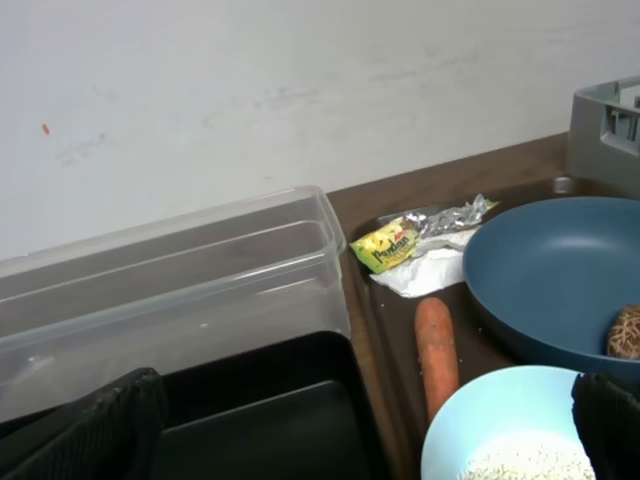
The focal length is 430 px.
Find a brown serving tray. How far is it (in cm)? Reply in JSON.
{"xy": [388, 308], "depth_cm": 37.8}
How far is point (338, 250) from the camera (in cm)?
30.0
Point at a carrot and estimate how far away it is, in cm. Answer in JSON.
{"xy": [432, 326], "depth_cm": 31.4}
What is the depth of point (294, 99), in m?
0.564
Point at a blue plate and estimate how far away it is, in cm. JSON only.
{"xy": [572, 258], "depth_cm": 38.6}
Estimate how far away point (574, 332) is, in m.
0.319
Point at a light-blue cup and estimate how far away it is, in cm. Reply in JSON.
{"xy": [516, 399], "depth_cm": 24.5}
